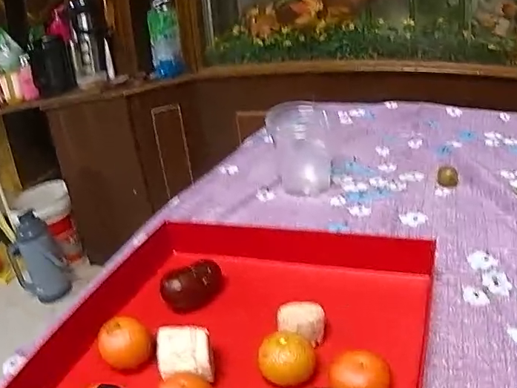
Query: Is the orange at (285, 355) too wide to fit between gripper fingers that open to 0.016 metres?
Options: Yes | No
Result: Yes
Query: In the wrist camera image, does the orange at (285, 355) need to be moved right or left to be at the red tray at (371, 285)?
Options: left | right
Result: right
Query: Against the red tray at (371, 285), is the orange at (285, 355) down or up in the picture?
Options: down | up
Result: down
